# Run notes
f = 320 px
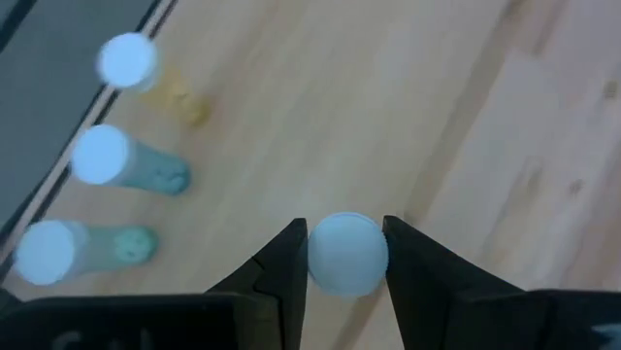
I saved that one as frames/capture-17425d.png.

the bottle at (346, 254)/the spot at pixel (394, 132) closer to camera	the bottle at (346, 254)
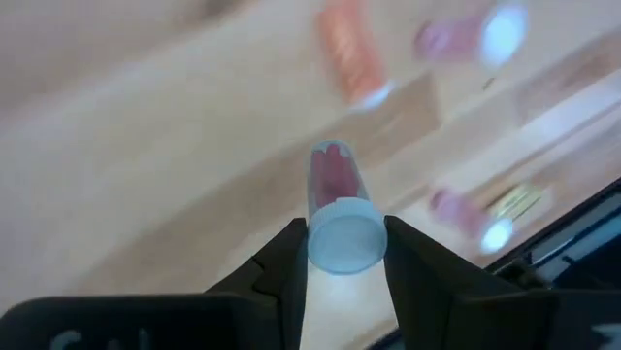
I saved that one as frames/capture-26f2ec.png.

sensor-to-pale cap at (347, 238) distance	0.098 meters
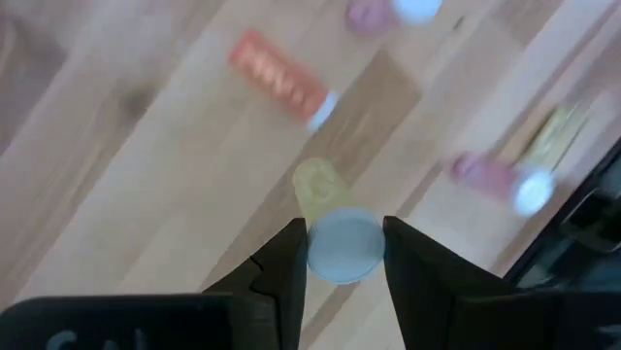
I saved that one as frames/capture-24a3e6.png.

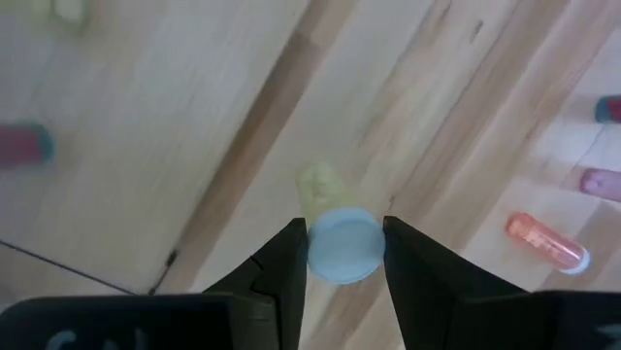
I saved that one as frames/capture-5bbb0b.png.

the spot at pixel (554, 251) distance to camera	0.267 meters
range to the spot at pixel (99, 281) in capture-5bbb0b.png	0.169 meters
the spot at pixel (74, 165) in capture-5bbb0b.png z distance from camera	0.154 meters
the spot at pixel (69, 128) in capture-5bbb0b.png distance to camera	0.150 meters
